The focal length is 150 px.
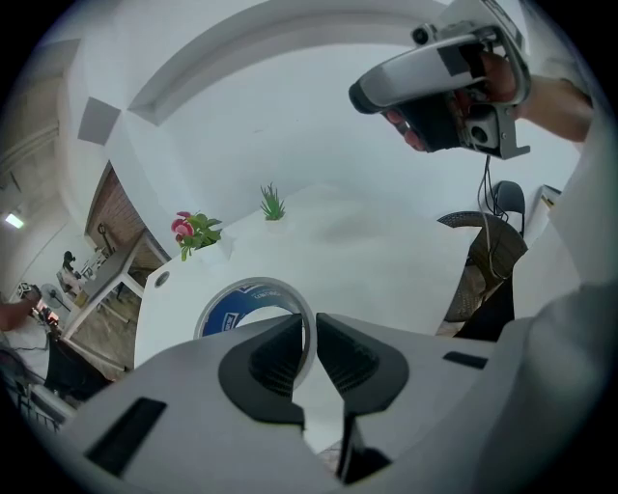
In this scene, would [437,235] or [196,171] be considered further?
[196,171]

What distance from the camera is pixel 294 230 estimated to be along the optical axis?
0.398m

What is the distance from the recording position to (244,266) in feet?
1.059

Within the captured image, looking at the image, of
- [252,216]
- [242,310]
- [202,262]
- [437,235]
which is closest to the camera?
[242,310]

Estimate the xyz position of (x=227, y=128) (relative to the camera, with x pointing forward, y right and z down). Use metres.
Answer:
(0.496, -0.364, -0.522)

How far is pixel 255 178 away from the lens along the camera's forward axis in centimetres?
65.0

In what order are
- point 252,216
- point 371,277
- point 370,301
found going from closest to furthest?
point 370,301 → point 371,277 → point 252,216

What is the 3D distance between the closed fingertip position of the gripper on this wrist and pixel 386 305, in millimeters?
155

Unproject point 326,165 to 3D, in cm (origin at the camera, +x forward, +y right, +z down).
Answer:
(58.2, 7.7, -34.8)

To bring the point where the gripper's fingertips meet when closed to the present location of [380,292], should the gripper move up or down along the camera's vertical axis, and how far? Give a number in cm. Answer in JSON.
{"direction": "down", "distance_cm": 2.6}

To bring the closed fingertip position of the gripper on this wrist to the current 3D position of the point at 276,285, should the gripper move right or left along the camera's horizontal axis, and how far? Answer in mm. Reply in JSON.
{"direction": "left", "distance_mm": 35}

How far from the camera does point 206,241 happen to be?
288 mm

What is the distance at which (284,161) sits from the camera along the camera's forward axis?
589 millimetres

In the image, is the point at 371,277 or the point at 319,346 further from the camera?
the point at 371,277

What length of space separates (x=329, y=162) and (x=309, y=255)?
46.5cm

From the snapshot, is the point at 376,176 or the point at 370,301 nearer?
the point at 370,301

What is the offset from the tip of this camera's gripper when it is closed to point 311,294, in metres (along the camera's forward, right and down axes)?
(0.135, -0.004, 0.032)

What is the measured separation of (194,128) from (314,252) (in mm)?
829

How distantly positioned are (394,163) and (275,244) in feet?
1.980

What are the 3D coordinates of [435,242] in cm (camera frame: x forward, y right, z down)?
(27.1, 28.9, -0.7)

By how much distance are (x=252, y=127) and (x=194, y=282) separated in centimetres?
62.5

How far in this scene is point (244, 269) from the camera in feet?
1.036

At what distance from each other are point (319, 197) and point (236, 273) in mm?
387

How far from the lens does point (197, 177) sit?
2.135 feet

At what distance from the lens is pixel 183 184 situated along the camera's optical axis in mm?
669

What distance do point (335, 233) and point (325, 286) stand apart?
0.481ft

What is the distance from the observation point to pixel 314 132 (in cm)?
50.0
